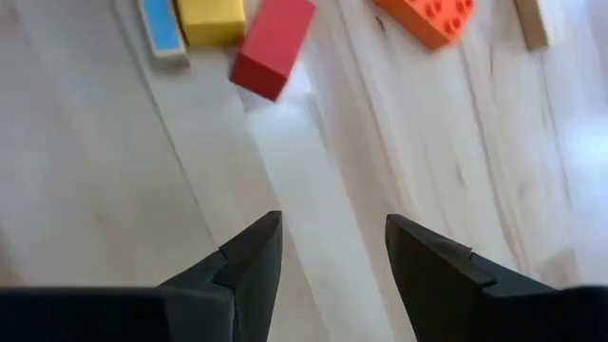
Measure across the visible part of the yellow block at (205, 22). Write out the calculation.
Real size: about 2.9 cm
Endpoints: (181, 22), (244, 22)
Apparent size = 244 - 181 = 63 px
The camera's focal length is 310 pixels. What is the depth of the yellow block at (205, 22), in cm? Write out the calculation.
Depth = focal length * real size / apparent size = 310 * 2.9 / 63 = 14.3 cm
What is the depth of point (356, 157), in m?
0.199
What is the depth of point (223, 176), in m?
0.178
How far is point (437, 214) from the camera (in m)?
0.218
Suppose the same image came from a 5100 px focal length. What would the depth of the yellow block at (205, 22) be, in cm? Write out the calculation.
Depth = focal length * real size / apparent size = 5100 * 2.9 / 63 = 234.8 cm
